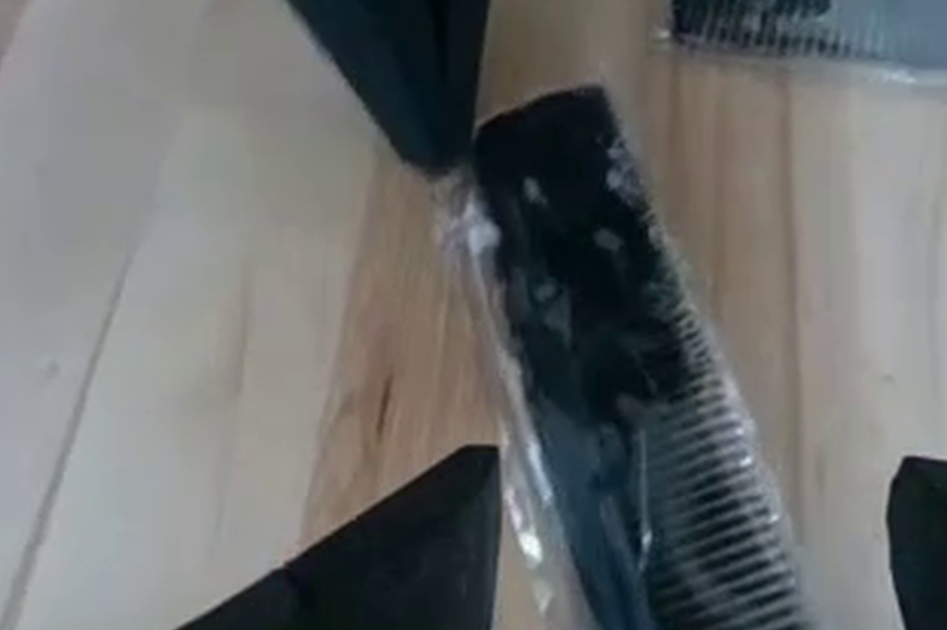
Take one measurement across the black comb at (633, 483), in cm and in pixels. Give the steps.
True span ≈ 3.1 cm
Edges: (558, 510), (751, 443)
Span in the image = √((751 - 558)² + (510 - 443)²) = 204 px
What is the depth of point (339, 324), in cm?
17.1
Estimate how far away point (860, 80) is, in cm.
18.0
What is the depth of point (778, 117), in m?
0.18
